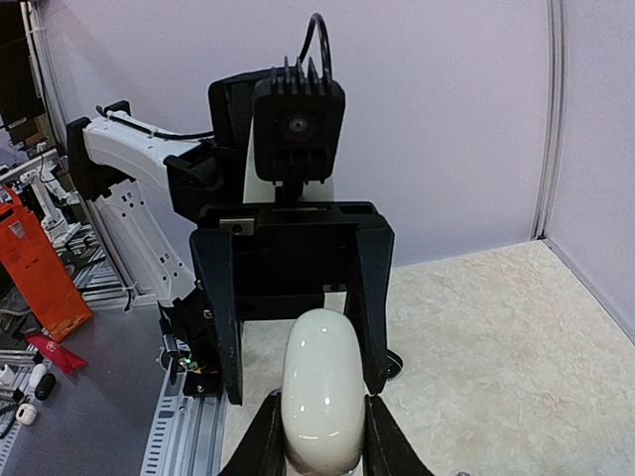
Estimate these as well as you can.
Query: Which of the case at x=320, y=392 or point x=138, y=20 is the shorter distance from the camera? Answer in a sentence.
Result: Between the case at x=320, y=392 and point x=138, y=20, the one more in the foreground is the case at x=320, y=392.
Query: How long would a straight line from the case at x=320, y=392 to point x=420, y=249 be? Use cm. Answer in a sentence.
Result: The direct distance between the case at x=320, y=392 and point x=420, y=249 works out to 70.4 cm.
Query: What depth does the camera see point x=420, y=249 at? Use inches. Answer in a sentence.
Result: Point x=420, y=249 is at a depth of 29.2 in.
